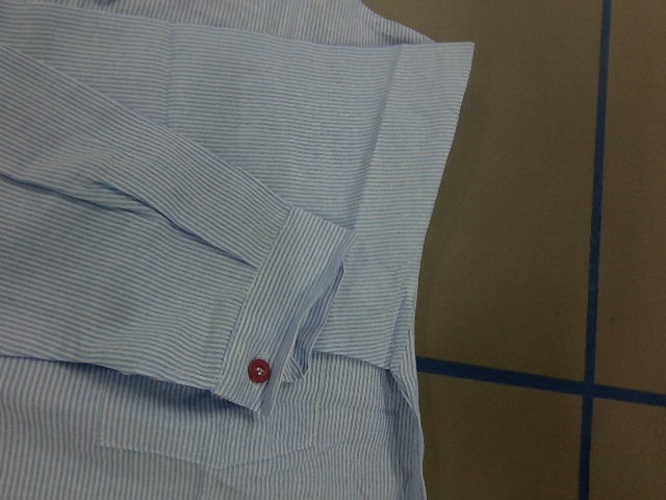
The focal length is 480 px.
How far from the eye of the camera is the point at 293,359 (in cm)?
27.9

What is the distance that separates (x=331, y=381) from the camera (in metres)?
0.29

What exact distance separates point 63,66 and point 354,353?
229 millimetres

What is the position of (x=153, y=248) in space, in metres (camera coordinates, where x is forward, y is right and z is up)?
(0.261, -0.097, 0.002)

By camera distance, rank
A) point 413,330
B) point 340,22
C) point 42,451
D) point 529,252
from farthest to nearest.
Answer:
point 529,252 → point 340,22 → point 413,330 → point 42,451

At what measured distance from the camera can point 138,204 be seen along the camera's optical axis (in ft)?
0.86

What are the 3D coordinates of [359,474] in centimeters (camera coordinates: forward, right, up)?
(28.4, 1.5, -13.0)

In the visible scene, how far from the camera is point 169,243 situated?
0.26m

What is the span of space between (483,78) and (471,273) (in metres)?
0.15

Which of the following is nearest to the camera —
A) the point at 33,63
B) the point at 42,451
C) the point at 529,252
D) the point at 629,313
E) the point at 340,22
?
the point at 42,451

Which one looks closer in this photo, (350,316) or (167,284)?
(167,284)

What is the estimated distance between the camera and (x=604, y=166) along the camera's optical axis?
1.304 feet

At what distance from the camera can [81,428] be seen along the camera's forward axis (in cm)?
23.5

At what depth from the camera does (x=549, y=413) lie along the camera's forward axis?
1.124 ft

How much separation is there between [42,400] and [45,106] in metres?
0.15

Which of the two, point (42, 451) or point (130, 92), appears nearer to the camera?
point (42, 451)

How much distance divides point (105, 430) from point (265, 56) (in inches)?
9.12

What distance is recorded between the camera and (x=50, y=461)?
0.23 metres

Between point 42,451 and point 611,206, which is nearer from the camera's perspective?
point 42,451

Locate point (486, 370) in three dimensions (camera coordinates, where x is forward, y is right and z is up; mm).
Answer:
(329, 104, -80)

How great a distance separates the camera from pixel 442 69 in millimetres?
330

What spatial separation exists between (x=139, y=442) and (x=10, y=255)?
112mm

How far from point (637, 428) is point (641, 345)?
6.4 centimetres
